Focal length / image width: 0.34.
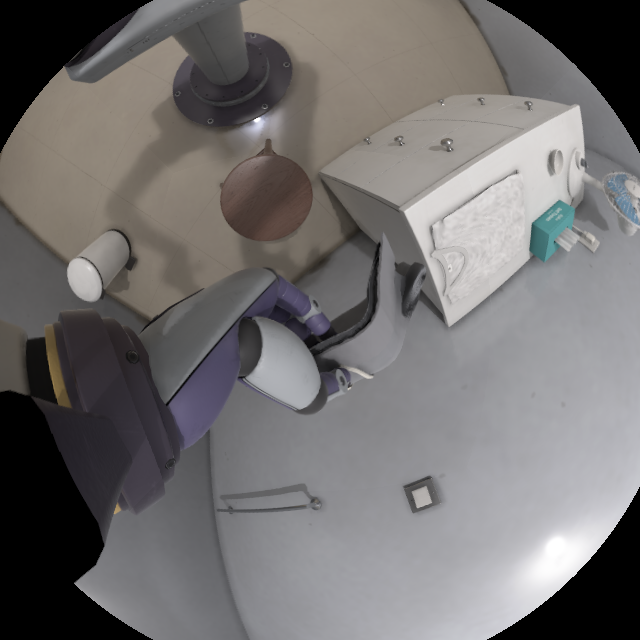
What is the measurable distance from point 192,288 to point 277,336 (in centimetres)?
135.8

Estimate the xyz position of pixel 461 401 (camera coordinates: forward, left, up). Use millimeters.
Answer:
(490, -396, -228)

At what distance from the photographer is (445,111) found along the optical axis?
0.487m

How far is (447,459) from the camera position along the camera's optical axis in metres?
0.431

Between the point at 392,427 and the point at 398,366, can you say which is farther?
the point at 398,366

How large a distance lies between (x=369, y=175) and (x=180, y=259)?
107.7cm

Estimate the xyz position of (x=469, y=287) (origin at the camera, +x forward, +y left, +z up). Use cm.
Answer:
(48.4, -40.1, 8.7)

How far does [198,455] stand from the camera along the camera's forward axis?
981 mm

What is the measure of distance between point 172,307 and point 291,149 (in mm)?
1090

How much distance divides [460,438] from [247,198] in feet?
3.020

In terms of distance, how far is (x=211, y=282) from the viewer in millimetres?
1195

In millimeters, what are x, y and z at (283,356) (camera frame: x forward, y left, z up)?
(85, 15, -15)

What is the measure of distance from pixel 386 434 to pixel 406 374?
0.200m

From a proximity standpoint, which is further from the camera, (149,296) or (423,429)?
(149,296)

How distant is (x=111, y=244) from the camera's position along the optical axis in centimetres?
70.0

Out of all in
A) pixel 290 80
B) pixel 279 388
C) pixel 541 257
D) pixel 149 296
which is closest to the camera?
pixel 279 388

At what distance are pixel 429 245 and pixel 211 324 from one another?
17.22 inches

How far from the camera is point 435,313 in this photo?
2.207 ft

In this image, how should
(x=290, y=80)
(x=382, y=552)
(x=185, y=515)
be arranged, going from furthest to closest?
(x=185, y=515)
(x=290, y=80)
(x=382, y=552)

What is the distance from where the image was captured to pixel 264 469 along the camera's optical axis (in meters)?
0.774

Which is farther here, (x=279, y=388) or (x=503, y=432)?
(x=503, y=432)

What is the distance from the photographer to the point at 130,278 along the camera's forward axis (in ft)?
3.241

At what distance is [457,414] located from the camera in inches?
18.87
